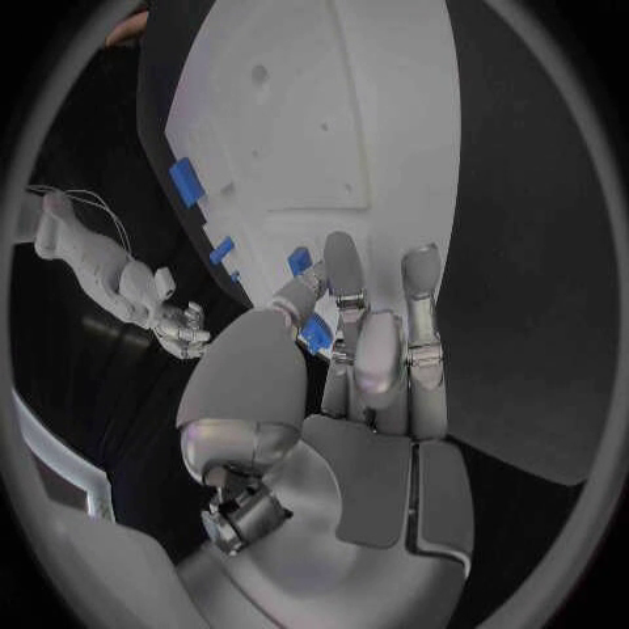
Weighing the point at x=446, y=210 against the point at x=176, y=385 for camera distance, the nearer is the point at x=446, y=210.
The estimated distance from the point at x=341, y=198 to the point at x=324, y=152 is 28 mm.
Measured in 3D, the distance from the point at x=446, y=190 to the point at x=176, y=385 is 1491 mm.
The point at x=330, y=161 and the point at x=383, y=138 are 35 mm apart.
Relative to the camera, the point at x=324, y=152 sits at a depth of 96 mm.
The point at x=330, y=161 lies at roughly 99 mm from the camera.
